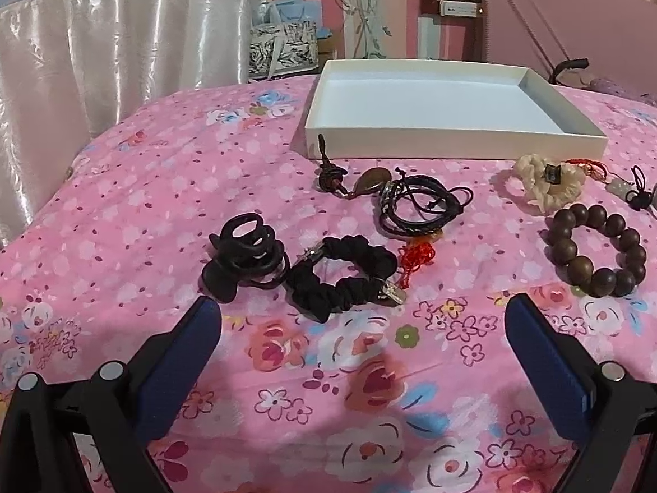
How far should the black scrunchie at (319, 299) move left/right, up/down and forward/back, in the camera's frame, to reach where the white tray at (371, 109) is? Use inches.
right 1.5 inches; up 6.6 inches; forward 8.9 inches

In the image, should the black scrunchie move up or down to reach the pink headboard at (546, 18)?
up

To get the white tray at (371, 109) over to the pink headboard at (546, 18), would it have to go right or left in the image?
right

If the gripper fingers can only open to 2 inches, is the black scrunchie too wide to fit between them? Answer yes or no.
yes

